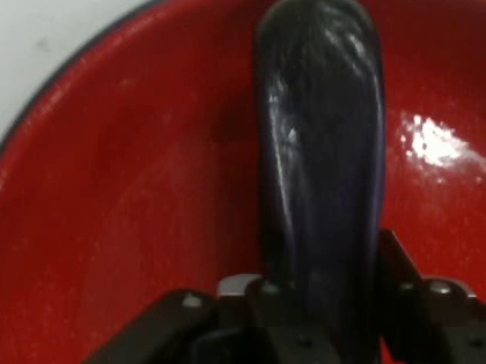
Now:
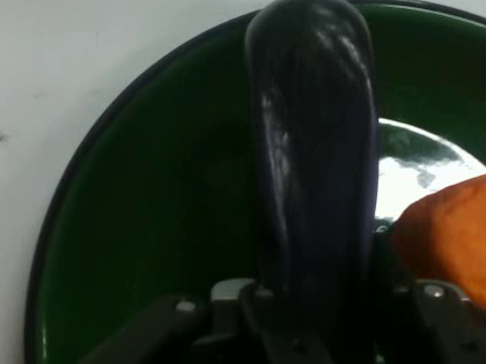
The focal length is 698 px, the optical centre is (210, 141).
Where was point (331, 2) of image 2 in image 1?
moved
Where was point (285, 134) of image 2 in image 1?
moved
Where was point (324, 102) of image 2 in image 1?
moved
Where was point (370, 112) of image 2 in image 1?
moved
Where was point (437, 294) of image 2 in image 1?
on the gripper
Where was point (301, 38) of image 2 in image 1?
moved
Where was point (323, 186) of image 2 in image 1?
moved
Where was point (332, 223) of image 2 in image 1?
moved
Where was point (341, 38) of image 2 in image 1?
moved
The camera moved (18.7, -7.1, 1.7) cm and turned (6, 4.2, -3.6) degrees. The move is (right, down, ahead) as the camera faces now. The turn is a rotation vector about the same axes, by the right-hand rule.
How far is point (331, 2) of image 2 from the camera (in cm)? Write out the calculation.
In image 1: it moved, so can't triangulate
Estimated depth ≈ 16.5 cm
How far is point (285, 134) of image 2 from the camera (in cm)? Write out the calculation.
In image 1: it moved, so can't triangulate
Estimated depth ≈ 15.8 cm
